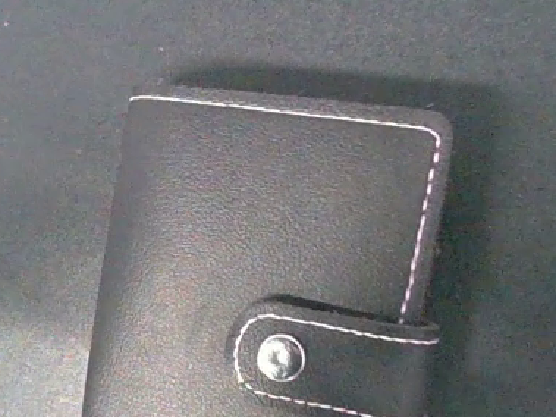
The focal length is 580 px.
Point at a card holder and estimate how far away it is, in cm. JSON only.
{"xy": [260, 334], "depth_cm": 11.8}
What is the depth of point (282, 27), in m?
0.14
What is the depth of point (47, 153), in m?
0.16
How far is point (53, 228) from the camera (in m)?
0.16
